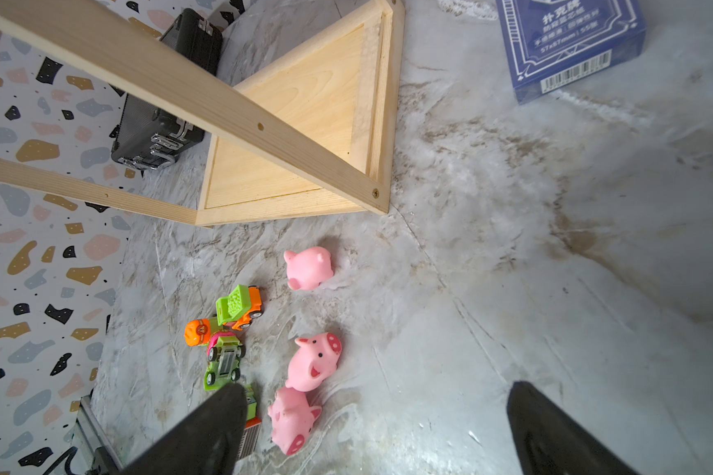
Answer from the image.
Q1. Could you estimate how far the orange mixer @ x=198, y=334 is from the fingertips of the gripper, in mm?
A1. 280 millimeters away.

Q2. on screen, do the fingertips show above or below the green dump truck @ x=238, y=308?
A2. In the photo, the fingertips are below the green dump truck @ x=238, y=308.

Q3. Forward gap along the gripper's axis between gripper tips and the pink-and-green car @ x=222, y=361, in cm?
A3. Looks like 13.5 centimeters.

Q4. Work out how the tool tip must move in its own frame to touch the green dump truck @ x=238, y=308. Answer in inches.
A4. The TCP reaches the green dump truck @ x=238, y=308 after a tool-frame translation of 5.5 inches left, 3.5 inches down and 5.9 inches forward.

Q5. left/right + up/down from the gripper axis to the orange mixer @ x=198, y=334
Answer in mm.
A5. Aligning the claw with the orange mixer @ x=198, y=334 in the end effector's frame takes 194 millimeters left and 128 millimeters down.

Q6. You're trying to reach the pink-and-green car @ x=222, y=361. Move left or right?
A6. Confirmed: left.

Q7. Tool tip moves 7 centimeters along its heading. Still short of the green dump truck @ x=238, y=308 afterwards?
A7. yes

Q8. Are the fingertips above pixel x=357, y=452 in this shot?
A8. Yes.

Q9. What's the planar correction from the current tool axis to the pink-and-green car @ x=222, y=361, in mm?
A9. The in-plane displacement from the gripper axis to the pink-and-green car @ x=222, y=361 amounts to 160 millimeters left and 143 millimeters down.

